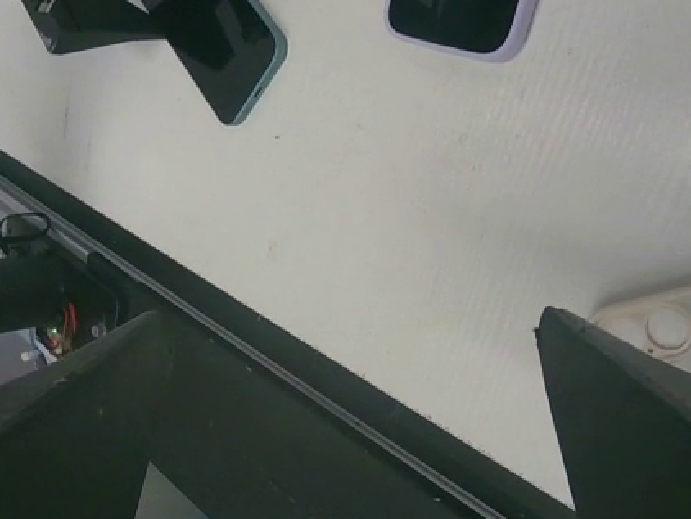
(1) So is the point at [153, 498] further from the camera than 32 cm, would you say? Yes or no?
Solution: Yes
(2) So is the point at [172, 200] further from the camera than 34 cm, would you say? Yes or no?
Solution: Yes
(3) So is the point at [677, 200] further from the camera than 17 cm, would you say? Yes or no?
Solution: Yes
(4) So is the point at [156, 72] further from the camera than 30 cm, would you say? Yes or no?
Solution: Yes
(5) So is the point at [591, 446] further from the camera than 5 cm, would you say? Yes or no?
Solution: Yes
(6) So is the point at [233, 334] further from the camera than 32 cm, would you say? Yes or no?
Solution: Yes
